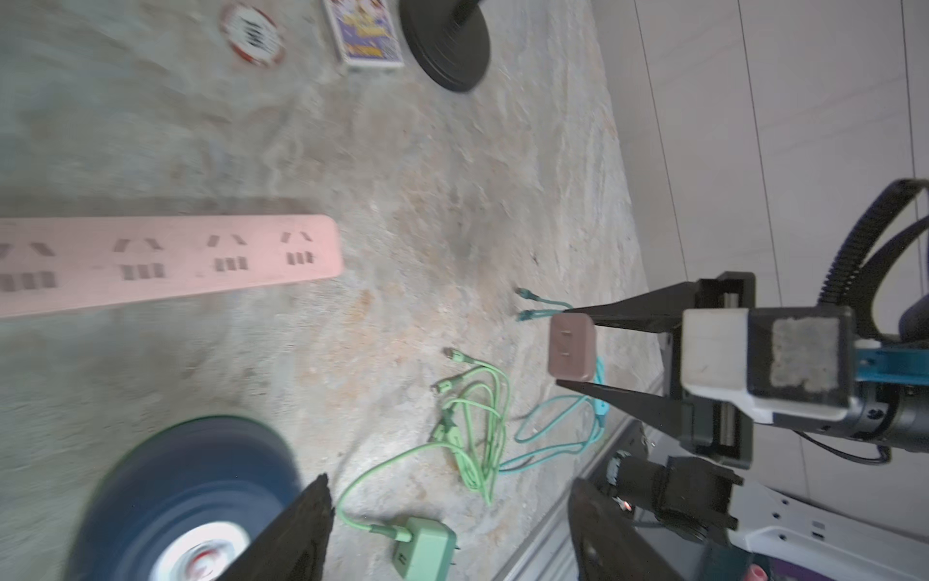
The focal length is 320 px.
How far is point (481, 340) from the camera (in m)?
0.360
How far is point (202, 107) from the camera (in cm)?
22.2
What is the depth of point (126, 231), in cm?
17.7
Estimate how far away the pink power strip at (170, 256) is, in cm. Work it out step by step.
Physical size ≈ 4.3 cm
Opposite edges: (170, 217), (171, 296)
Size in pixels = sqrt((171 - 170)^2 + (296 - 217)^2) = 79 px
Depth = focal length * physical size / size in pixels = 320 * 4.3 / 79 = 17.4 cm
